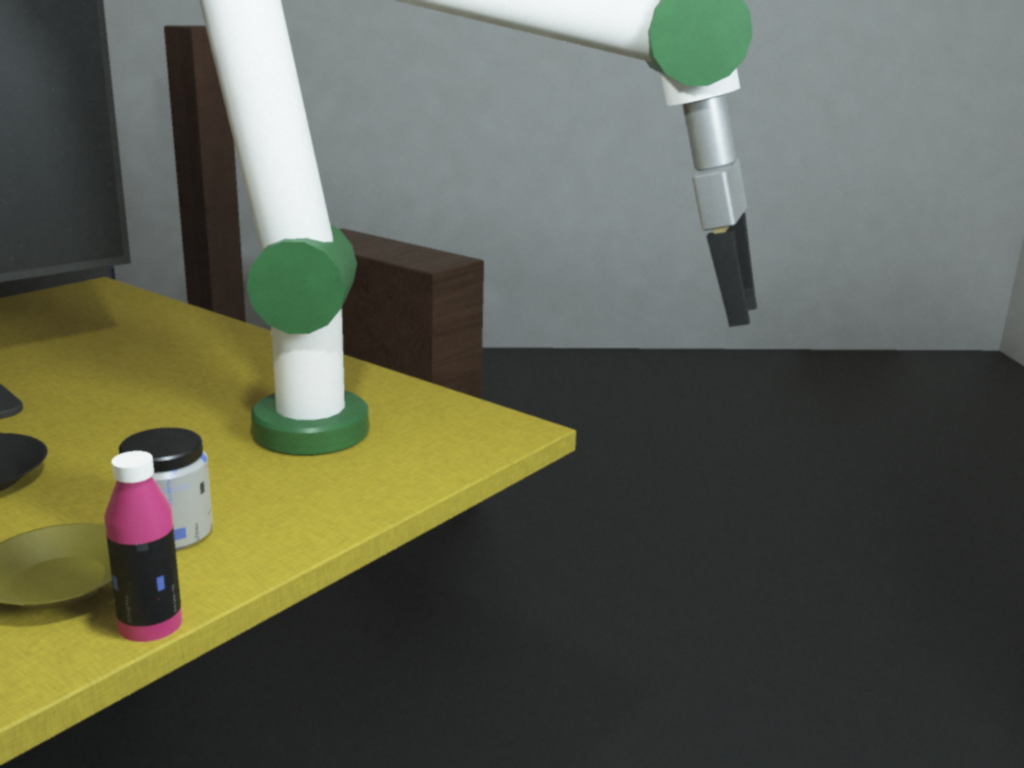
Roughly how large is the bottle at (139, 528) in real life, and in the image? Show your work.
Actual span: about 15.9 cm
Opposite edges: (131, 452), (151, 640)
Span in the image = sqrt((151 - 131)^2 + (640 - 452)^2) = 189 px
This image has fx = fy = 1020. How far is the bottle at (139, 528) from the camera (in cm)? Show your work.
Distance from the camera = focal length * actual span / span in the image = 1020 * 15.9 / 189 = 85.8 cm
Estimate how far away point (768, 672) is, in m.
2.10
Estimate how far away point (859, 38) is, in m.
3.66
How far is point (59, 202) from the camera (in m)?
1.30
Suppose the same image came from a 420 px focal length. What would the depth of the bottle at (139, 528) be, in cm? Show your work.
Distance from the camera = focal length * actual span / span in the image = 420 * 15.9 / 189 = 35.3 cm
